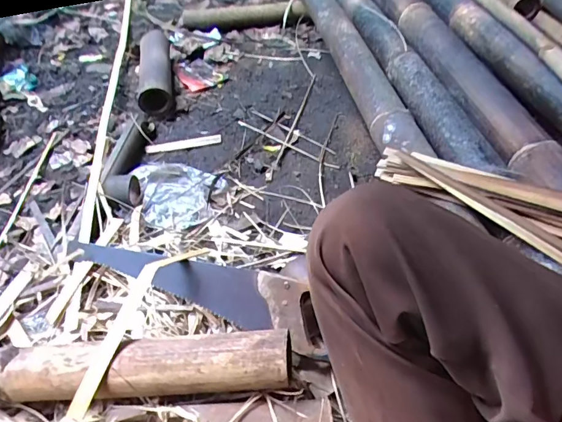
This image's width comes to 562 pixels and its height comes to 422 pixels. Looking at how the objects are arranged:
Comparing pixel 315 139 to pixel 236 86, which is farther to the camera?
pixel 236 86

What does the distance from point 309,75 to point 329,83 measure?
8.2cm

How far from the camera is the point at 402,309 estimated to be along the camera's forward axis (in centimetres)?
34.6

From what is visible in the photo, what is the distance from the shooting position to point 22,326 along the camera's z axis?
28.28 inches

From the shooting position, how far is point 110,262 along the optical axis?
0.756m

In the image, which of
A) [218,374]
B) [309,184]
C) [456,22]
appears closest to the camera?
[218,374]

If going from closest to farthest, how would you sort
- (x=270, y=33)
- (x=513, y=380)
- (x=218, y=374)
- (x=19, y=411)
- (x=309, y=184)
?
1. (x=513, y=380)
2. (x=218, y=374)
3. (x=19, y=411)
4. (x=309, y=184)
5. (x=270, y=33)

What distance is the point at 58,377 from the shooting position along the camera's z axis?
0.591m

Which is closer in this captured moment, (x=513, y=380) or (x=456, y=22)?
(x=513, y=380)

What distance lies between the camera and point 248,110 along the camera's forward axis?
1145 mm

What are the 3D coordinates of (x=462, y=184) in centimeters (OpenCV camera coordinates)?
(28.2, -4.1, 68.1)

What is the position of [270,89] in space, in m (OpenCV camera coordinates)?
(-0.030, -0.338, 1.227)

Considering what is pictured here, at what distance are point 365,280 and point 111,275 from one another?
0.547m

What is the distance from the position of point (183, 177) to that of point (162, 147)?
130mm

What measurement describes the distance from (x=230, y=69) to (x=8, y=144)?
2.039 ft

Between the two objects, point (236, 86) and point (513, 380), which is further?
point (236, 86)

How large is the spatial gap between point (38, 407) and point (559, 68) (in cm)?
107.7

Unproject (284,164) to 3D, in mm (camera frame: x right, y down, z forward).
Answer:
(8, -105, 1000)

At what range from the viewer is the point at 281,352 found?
0.560 m

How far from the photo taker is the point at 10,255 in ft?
2.793

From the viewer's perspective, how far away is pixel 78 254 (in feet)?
2.503

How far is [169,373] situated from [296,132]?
678mm

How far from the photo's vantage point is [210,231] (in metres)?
0.870
